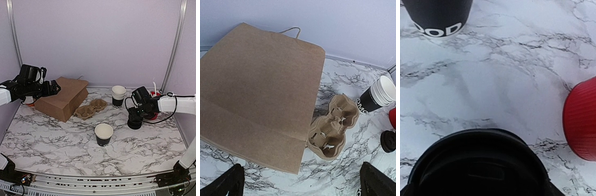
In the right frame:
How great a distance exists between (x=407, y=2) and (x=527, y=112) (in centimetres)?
16.3

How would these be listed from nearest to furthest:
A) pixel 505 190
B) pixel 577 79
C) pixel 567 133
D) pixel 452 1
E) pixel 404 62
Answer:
pixel 505 190, pixel 452 1, pixel 404 62, pixel 567 133, pixel 577 79

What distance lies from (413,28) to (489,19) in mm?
96

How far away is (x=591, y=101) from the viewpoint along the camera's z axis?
17.0 cm

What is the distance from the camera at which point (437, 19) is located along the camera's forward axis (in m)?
0.149

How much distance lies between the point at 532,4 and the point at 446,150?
23.3 centimetres

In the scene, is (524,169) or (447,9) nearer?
(524,169)

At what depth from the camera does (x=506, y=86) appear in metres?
0.204

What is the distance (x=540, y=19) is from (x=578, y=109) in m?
0.130

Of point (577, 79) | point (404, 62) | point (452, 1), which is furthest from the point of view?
point (577, 79)

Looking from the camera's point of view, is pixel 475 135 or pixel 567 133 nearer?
pixel 475 135

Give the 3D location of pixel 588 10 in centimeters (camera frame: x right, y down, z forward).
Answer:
(16.0, -14.9, 26.8)

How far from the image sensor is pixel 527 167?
0.300 feet

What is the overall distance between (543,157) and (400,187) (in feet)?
0.521

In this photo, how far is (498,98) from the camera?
0.199 metres

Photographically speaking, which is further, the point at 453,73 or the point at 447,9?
the point at 453,73

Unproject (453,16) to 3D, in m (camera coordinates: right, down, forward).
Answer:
(-0.040, -0.076, 0.155)

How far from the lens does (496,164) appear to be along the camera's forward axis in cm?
8.7

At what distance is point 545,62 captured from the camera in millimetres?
223

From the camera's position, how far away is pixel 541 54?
0.734ft

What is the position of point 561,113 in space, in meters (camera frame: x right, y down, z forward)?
(0.076, 0.018, 0.214)

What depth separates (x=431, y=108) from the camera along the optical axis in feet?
0.594

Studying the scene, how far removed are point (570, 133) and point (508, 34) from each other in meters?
0.138
